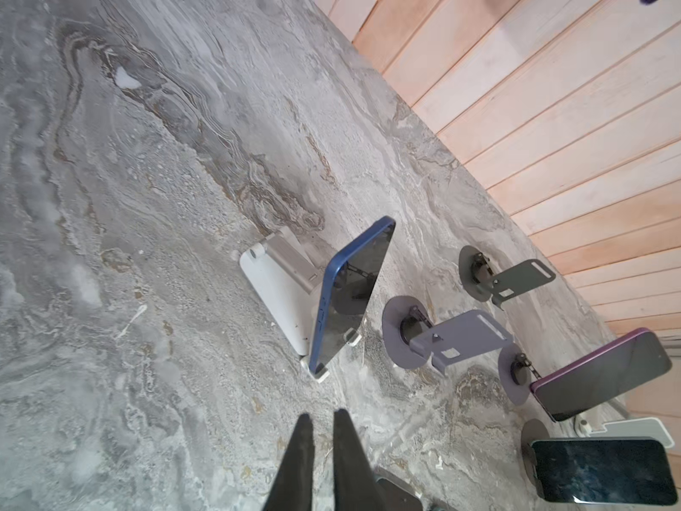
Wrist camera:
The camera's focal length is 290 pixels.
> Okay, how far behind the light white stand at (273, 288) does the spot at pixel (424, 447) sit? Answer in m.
about 0.060m
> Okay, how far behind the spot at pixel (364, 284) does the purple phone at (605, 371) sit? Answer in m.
about 0.150m
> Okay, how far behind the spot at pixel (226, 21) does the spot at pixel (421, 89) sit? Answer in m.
about 0.152m
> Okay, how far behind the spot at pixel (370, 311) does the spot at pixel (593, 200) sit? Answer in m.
about 0.192m
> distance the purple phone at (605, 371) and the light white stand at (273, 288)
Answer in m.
about 0.425m
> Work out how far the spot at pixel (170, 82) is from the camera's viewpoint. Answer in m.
about 0.280m
